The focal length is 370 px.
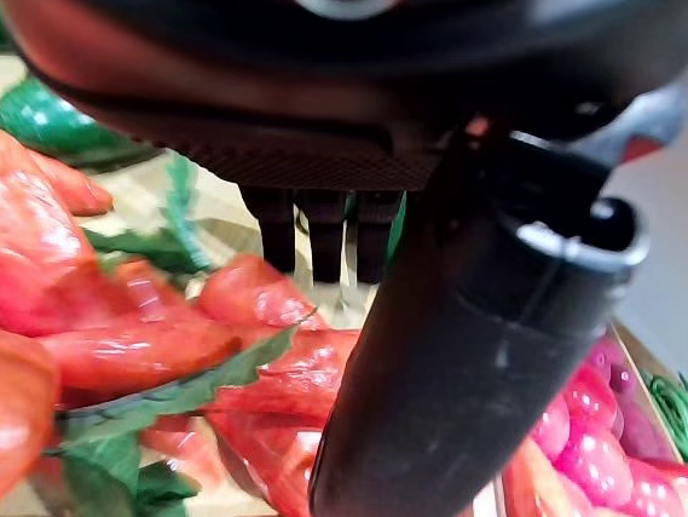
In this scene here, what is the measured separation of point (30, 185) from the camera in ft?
0.445

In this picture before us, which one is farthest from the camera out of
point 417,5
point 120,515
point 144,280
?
point 144,280

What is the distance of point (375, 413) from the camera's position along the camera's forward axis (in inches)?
2.75

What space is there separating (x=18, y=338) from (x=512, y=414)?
0.124m

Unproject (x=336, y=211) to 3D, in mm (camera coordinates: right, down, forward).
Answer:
(-2, -15, 123)

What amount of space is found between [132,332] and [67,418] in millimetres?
31

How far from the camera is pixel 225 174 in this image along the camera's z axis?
0.264 feet

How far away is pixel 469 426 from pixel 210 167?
0.232 feet

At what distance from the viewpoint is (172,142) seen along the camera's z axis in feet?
0.211

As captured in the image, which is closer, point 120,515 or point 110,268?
point 120,515

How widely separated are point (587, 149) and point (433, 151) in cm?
2.2

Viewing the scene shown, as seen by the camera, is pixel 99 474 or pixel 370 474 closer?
pixel 370 474

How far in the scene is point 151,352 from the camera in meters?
0.126

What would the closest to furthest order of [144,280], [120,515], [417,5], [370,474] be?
[417,5] < [370,474] < [120,515] < [144,280]

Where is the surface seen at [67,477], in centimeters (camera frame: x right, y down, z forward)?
(-8.2, 6.5, 10.7)

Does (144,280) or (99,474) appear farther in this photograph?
(144,280)

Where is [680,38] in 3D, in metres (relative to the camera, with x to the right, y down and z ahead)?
(0.044, -0.029, 0.048)

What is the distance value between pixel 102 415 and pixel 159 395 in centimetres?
1.7

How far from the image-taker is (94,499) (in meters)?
0.105

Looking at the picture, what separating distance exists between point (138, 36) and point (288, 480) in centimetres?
13.0

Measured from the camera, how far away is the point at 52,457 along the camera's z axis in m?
0.109

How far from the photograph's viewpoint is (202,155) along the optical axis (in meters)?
0.070

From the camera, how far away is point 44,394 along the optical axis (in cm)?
9.6
